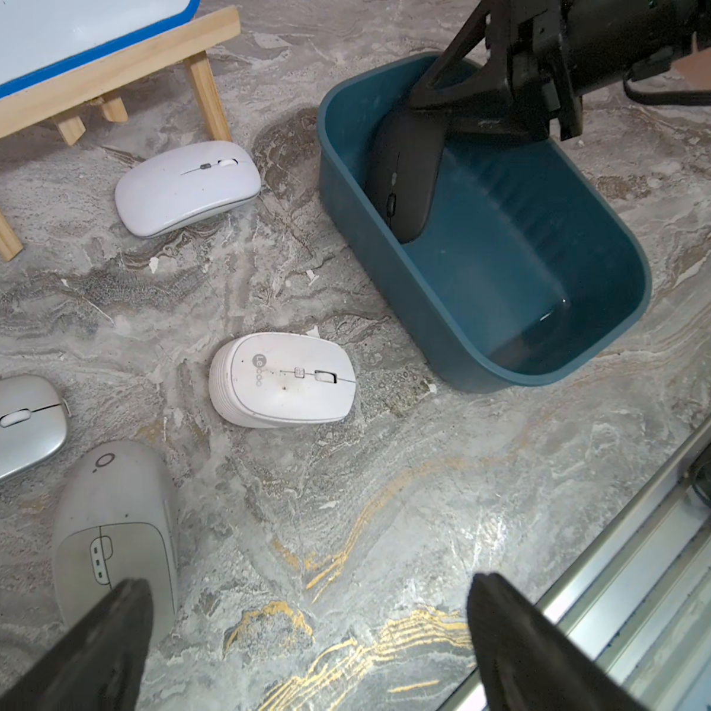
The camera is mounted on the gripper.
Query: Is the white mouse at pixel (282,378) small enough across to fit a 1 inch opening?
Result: no
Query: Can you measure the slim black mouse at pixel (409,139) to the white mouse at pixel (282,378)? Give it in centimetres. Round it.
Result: around 19 centimetres
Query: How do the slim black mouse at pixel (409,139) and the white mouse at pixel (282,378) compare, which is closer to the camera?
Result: the white mouse
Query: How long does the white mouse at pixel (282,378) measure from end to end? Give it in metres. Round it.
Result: around 0.09 metres
